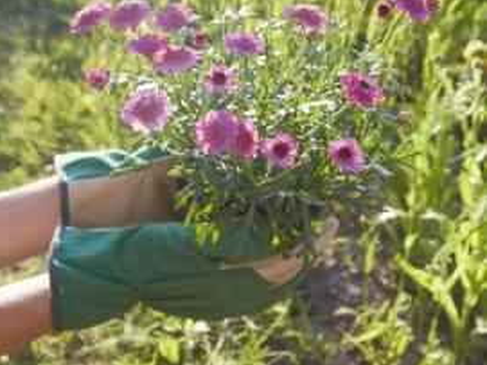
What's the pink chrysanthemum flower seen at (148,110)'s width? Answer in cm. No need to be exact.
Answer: 4
